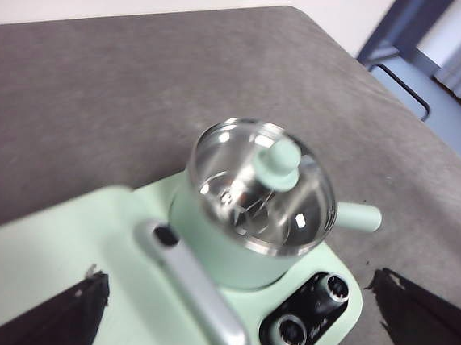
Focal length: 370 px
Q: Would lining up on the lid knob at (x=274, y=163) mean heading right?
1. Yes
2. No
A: 1
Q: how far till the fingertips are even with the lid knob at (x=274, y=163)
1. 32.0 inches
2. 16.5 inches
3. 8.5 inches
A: 3
